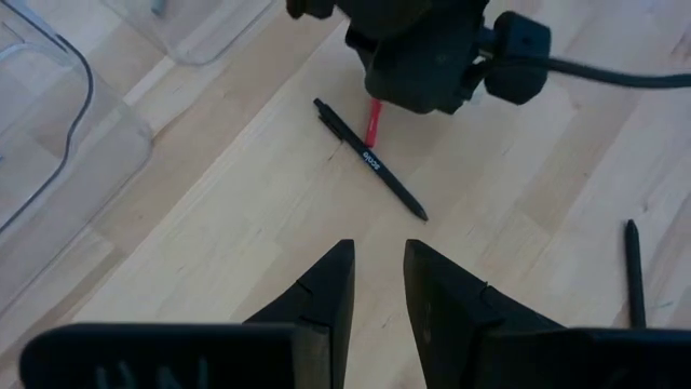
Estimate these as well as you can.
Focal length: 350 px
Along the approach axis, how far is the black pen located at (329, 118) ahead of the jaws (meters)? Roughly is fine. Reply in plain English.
It's 0.22 meters.

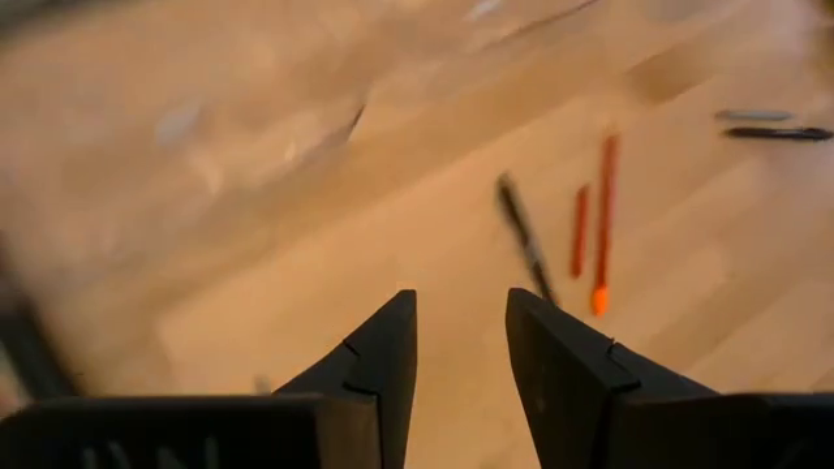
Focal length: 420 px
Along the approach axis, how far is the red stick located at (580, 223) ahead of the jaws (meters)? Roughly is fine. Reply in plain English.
It's 0.28 meters.

